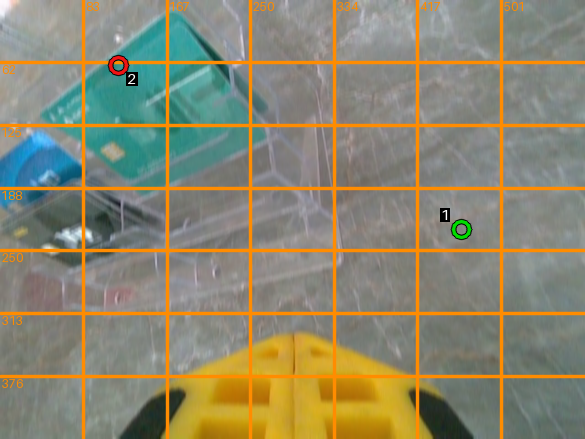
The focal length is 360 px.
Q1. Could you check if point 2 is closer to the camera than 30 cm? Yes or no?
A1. yes

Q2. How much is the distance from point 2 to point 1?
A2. ~15.3 cm

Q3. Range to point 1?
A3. Its depth is about 14.9 cm.

